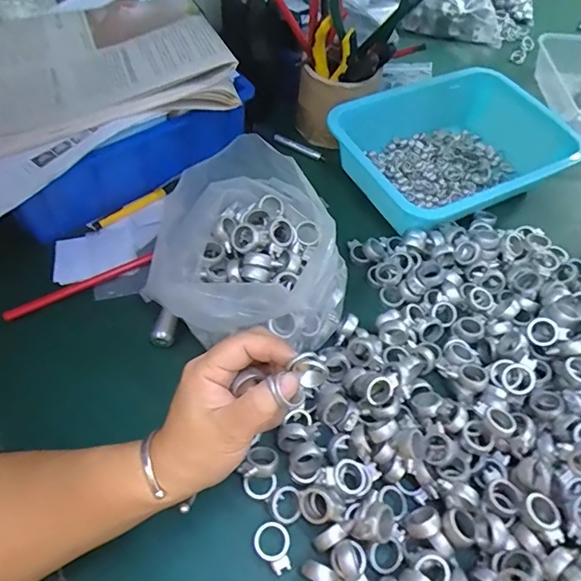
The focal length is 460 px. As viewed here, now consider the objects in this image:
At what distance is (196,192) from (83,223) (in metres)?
0.162

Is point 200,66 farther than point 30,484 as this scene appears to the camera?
Yes

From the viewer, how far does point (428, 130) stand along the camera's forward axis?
614 mm

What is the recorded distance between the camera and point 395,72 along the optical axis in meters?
0.690

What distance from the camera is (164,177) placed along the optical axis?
53.0 centimetres

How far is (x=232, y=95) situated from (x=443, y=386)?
0.363 m

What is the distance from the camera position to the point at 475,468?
37.5 cm

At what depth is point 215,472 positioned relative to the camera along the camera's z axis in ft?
0.945

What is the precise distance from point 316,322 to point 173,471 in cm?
18.7

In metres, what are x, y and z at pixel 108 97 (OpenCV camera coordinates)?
(-0.182, -0.192, 0.463)

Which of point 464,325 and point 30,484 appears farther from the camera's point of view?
point 464,325

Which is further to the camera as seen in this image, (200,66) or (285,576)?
(200,66)

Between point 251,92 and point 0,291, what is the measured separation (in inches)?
14.73

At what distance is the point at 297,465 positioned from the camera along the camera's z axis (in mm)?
367

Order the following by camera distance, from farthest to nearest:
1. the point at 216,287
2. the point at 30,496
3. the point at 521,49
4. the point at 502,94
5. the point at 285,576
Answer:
the point at 521,49 > the point at 502,94 > the point at 216,287 > the point at 285,576 > the point at 30,496

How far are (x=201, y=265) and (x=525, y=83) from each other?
0.641 meters

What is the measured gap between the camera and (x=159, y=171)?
0.524 m

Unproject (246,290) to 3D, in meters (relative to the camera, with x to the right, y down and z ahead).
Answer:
(-0.036, 0.000, 0.386)

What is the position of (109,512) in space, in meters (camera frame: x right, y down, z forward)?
(-0.114, 0.139, 0.290)

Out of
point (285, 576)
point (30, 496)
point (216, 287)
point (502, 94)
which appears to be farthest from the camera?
point (502, 94)

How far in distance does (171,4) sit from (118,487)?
552mm

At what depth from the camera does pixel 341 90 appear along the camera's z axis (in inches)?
21.42

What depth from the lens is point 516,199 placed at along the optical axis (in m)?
0.579
